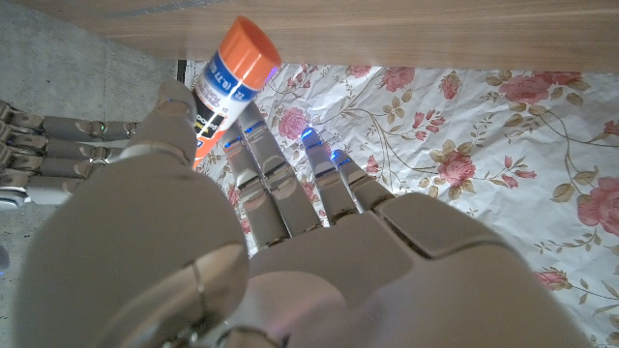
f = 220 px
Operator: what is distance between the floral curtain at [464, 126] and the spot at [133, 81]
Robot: Roughly 0.978m.
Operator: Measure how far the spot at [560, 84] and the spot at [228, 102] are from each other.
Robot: Roughly 0.509m.
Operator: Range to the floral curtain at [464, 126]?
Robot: Roughly 0.394m.
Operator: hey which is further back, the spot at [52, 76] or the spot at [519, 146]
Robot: The spot at [52, 76].
